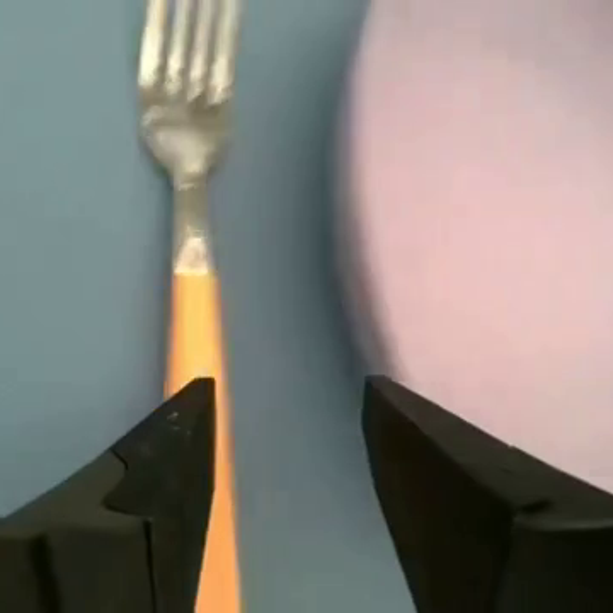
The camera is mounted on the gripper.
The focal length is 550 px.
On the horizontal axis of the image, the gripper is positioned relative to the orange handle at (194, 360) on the right.
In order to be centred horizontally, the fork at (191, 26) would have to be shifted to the right.
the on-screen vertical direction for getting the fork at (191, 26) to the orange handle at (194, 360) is down
